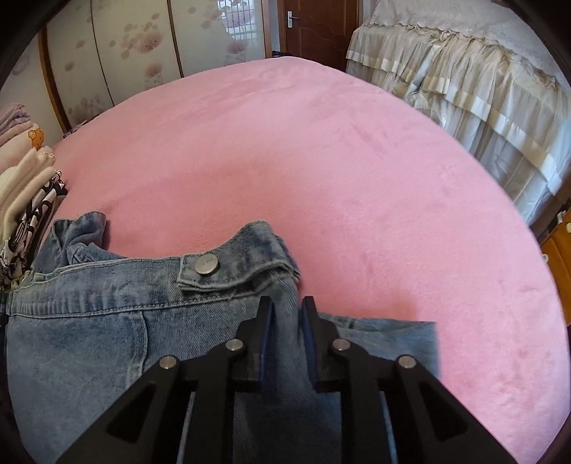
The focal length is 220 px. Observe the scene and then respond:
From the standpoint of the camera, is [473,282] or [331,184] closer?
[473,282]

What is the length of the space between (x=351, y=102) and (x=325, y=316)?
35.2 cm

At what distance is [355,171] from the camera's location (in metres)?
0.188

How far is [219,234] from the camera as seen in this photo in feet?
0.511

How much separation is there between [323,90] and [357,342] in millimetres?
440

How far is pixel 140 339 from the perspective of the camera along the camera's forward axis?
0.103 metres

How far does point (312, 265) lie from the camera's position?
13.7 cm

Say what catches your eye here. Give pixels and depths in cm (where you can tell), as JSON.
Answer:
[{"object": "cream ruffled cover", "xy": [464, 89]}, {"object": "pink bedspread", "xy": [321, 161], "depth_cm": 20.0}]

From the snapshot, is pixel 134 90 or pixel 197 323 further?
pixel 134 90

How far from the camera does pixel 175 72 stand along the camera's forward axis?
117.9 centimetres

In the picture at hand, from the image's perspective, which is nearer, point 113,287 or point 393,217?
point 113,287

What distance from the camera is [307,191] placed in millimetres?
175

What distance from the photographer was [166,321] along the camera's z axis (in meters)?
0.112

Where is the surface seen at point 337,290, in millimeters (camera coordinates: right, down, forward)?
(30, 26, 126)

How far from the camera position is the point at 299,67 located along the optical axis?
56.4 cm

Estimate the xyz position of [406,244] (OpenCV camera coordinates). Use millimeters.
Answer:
(86, -1, 141)

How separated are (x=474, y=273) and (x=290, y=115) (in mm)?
293

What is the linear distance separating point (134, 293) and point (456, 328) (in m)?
0.215
